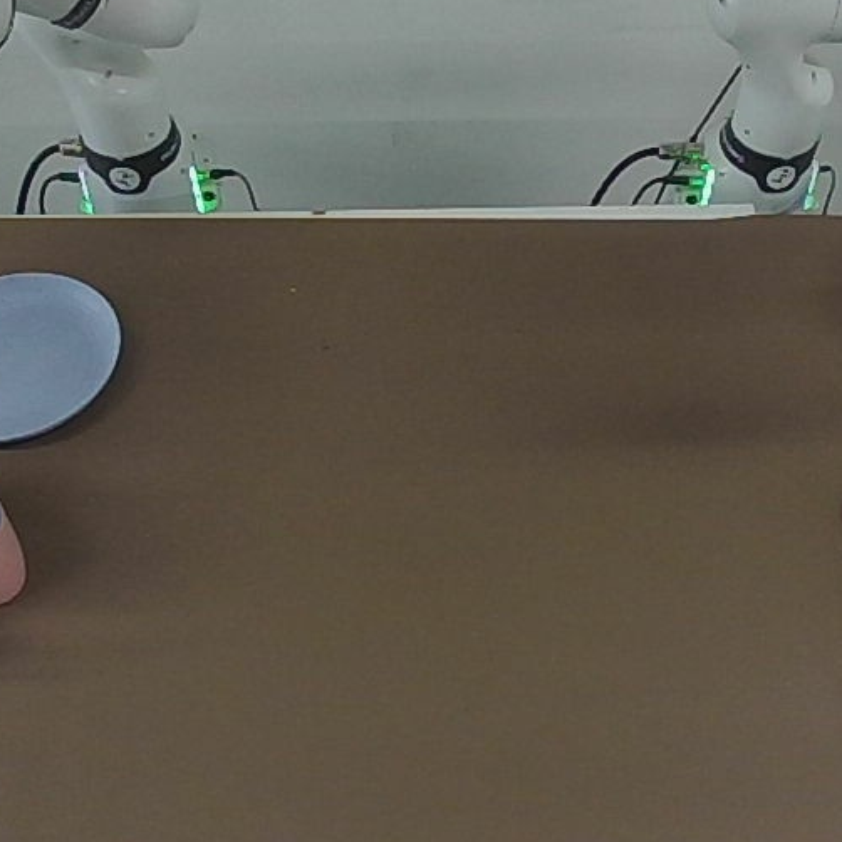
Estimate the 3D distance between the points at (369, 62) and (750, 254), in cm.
86.0
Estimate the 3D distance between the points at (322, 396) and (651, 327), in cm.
37.5
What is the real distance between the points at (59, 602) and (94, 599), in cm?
3.2
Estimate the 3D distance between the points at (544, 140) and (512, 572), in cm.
118.3
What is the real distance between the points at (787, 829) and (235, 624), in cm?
50.4
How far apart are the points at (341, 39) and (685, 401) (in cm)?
100.6
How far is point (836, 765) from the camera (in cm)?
87.5
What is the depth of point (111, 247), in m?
1.210
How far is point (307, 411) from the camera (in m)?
1.078
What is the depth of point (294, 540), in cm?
98.8
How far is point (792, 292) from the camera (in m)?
1.179
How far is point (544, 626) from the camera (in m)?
0.943
